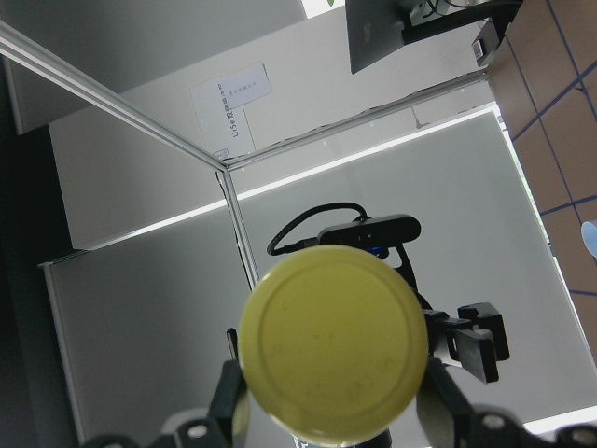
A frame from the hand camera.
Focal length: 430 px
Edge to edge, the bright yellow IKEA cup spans 5.9 centimetres.
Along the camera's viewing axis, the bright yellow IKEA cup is 13.5 centimetres out.
